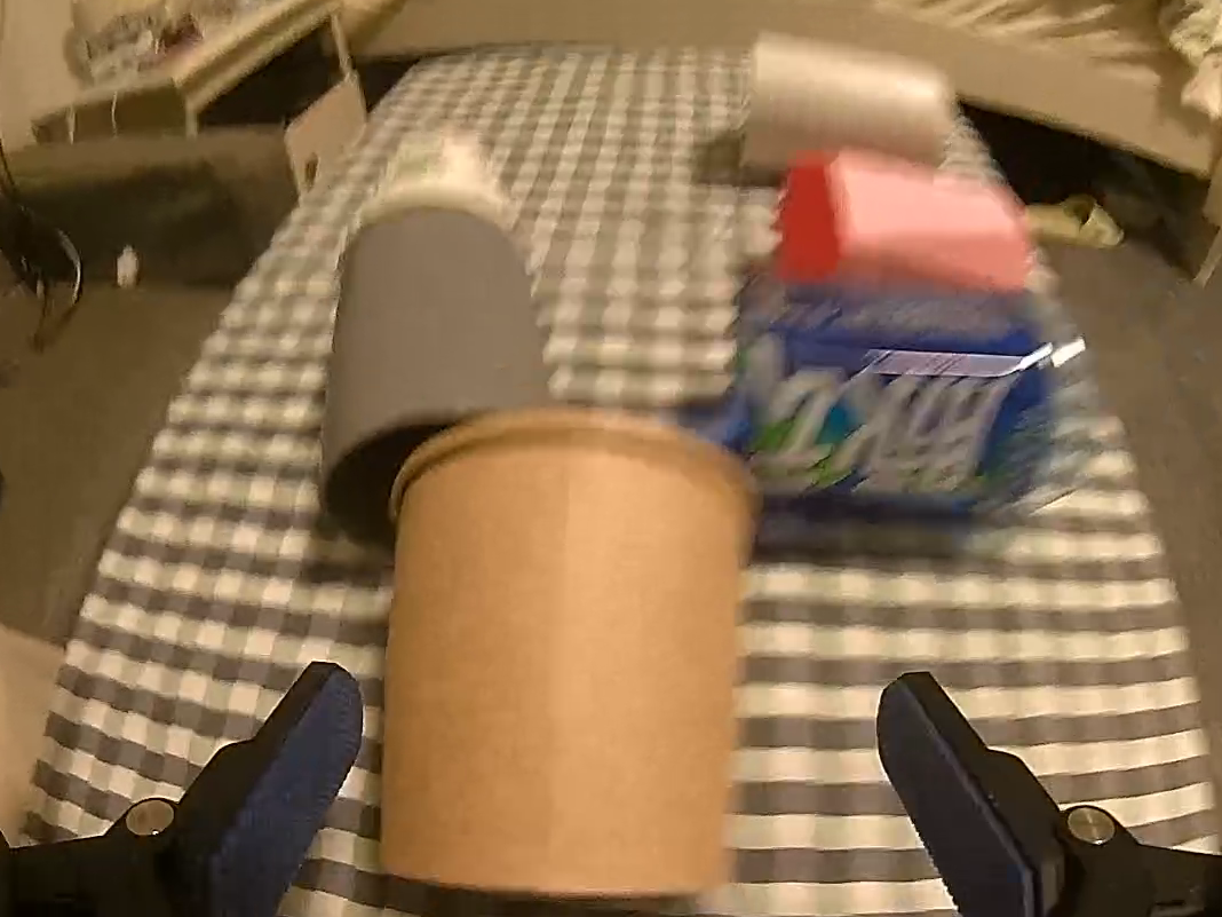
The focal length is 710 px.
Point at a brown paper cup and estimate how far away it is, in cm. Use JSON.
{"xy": [568, 555], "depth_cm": 12.8}
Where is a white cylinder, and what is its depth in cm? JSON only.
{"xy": [816, 95], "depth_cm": 29.0}
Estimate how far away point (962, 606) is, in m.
0.20
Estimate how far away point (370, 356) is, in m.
0.18
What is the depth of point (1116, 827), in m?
0.06
